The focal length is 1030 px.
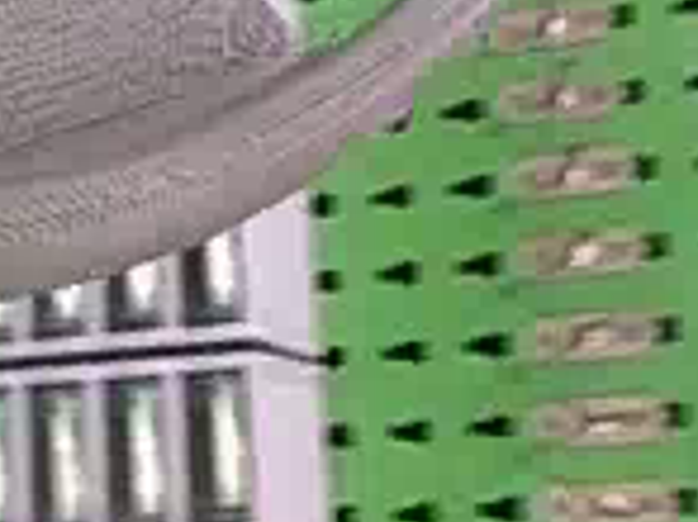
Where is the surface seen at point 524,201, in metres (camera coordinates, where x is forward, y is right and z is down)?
(0.647, 0.108, -0.037)

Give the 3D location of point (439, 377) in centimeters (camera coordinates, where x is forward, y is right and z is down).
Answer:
(63.8, 5.4, 7.2)

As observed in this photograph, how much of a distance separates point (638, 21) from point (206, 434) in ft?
1.236

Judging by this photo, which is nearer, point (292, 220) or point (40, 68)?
point (40, 68)

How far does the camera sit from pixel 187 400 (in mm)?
501

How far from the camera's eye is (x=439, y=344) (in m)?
0.642

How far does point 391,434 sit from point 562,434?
10.3cm

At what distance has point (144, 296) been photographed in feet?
1.707

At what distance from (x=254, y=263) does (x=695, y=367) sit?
27.3 cm

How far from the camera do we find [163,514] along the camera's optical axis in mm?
491

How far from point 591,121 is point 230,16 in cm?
52.0

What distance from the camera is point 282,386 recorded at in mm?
555

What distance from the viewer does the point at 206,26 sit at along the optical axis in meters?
0.157

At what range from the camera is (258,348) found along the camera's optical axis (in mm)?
516

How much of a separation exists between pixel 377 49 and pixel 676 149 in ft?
1.742

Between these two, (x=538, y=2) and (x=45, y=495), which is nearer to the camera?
(x=45, y=495)

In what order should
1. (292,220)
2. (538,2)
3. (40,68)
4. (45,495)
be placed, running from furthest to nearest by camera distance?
(538,2) → (292,220) → (45,495) → (40,68)

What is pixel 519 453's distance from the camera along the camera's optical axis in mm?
622

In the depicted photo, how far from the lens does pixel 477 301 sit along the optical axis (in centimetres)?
64.2

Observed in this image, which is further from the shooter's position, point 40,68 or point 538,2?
point 538,2

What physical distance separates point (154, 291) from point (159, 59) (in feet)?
1.231

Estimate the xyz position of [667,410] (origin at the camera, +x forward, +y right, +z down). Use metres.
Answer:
(0.620, 0.187, 0.089)

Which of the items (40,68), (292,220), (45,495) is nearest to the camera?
(40,68)
